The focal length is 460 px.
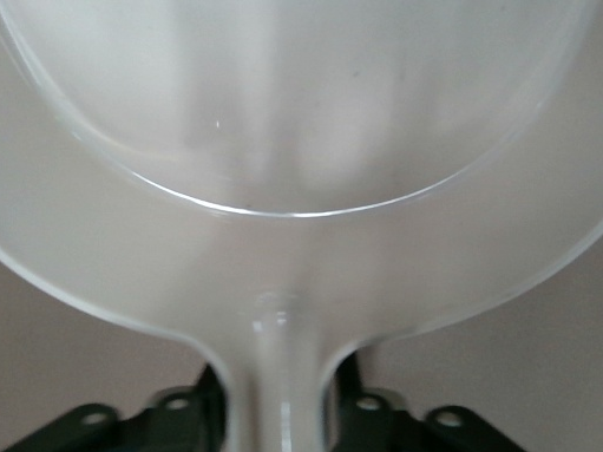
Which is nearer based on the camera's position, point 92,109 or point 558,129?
point 558,129

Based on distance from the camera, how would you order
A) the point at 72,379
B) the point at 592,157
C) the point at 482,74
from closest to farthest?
the point at 592,157
the point at 482,74
the point at 72,379

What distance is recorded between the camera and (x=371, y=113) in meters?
0.160

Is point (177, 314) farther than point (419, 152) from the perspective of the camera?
No

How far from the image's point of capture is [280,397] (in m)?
0.130

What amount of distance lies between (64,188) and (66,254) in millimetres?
27

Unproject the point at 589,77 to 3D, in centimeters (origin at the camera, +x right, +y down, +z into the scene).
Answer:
(8.8, -4.6, 13.5)

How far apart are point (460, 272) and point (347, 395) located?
50mm

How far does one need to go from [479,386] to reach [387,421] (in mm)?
117

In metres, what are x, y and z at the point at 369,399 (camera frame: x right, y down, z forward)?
(0.018, 0.045, 0.120)

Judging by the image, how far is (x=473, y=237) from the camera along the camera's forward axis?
0.471ft

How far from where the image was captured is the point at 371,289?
0.145 meters

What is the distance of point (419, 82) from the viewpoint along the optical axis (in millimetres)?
155

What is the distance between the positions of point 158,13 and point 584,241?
0.487 feet

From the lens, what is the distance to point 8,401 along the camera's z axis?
24.1cm

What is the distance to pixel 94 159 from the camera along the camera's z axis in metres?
0.167

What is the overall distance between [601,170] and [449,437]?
0.275ft

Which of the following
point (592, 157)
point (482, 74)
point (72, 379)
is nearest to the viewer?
point (592, 157)

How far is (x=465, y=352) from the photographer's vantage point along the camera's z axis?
0.657ft

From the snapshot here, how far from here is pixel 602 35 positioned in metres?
0.133

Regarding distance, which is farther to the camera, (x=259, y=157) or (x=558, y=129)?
(x=259, y=157)

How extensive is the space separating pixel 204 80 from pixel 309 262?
0.242 ft

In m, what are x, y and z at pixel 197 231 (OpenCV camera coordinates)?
(-0.038, 0.002, 0.168)
